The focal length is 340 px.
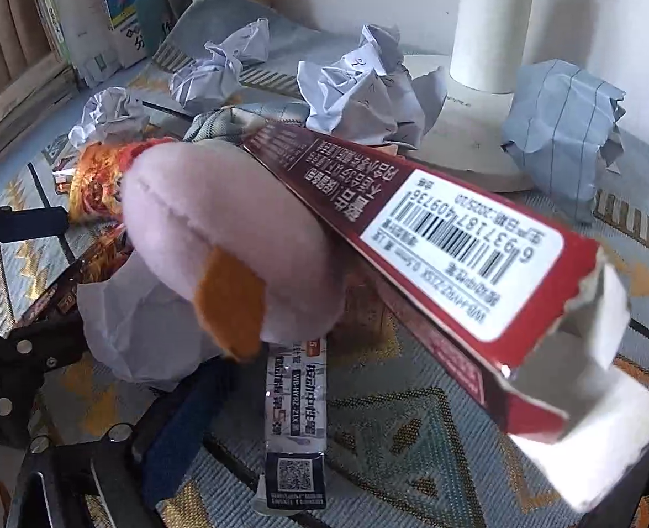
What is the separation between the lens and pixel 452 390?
0.089 meters

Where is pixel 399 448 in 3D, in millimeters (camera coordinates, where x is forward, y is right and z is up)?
(82, 19, -50)

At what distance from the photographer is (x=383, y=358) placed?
9.7cm

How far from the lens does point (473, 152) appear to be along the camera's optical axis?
14.7cm

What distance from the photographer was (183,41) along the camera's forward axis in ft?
1.028

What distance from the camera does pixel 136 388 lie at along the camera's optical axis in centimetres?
9.9

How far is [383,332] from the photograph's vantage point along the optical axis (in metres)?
0.103

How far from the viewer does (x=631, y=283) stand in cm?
9.6

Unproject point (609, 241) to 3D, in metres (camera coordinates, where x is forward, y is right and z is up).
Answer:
(0.110, 0.123, 0.009)

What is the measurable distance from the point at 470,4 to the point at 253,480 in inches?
9.91

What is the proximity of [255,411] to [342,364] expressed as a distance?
0.030 m

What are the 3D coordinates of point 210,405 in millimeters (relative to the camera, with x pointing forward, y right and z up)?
(90, -34, -41)

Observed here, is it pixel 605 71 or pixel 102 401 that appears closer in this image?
pixel 102 401

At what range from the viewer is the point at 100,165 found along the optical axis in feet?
0.483

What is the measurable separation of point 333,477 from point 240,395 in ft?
0.121

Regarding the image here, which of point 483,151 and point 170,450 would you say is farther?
point 483,151

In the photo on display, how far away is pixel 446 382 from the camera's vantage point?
3.57 inches

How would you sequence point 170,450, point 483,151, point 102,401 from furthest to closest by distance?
point 483,151, point 102,401, point 170,450

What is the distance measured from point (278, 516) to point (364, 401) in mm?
42

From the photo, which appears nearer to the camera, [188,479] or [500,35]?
[188,479]

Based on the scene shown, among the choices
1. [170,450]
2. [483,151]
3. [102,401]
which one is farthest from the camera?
[483,151]
